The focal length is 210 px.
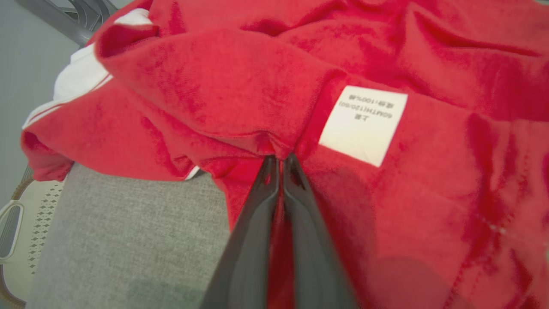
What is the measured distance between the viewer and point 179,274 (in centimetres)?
9.5

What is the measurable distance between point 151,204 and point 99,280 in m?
0.05

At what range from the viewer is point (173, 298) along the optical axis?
9.3 cm

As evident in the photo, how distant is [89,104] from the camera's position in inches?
4.73

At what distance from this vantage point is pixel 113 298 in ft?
0.32

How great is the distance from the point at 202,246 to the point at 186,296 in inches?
0.89

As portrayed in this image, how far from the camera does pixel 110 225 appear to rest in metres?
0.11

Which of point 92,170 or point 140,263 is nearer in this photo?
point 140,263

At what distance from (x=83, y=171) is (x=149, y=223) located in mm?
65

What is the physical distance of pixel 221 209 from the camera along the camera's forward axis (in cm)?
10.0

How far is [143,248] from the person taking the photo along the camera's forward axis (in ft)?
0.34

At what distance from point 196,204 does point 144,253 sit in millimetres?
35

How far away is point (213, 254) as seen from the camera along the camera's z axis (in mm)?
95

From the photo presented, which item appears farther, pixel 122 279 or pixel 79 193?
pixel 79 193

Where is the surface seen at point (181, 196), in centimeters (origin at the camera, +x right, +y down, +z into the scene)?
(-4.7, 2.5, 10.6)

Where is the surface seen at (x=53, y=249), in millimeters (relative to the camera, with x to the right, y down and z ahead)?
(-132, 62, 117)
